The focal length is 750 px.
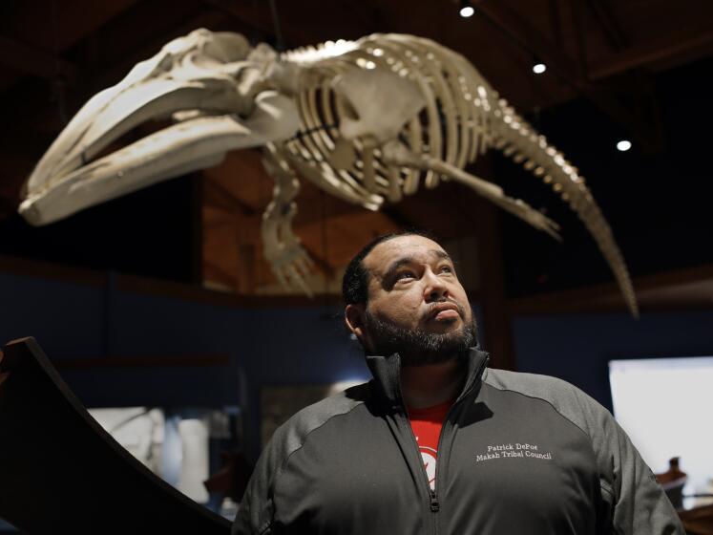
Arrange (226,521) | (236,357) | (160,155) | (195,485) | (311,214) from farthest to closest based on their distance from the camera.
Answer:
(311,214), (236,357), (195,485), (160,155), (226,521)

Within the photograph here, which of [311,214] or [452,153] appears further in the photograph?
[311,214]

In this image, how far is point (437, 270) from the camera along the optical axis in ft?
6.07

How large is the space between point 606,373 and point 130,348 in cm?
535

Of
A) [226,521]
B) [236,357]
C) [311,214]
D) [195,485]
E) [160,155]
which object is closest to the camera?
[226,521]

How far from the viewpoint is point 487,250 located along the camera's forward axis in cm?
903

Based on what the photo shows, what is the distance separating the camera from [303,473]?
1.57 metres

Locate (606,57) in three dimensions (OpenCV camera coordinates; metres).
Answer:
(2.32, -1.94, 6.94)

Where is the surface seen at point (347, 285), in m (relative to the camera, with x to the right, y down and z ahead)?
(-0.02, 0.05, 1.99)

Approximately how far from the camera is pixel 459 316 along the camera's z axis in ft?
5.82

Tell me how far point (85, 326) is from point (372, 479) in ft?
21.4

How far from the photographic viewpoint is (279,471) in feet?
5.31

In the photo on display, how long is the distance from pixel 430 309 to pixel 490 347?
23.8ft

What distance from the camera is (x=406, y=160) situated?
201 inches

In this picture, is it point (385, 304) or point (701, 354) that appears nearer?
point (385, 304)

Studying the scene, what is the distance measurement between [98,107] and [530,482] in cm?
258

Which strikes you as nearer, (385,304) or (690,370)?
(385,304)

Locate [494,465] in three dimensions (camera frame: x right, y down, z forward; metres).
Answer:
(0.28, 0.40, 1.51)

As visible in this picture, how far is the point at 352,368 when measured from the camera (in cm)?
877

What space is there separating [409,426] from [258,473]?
363 mm

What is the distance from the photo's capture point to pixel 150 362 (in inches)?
274

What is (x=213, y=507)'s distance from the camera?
229 inches

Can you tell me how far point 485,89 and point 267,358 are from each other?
4398 mm
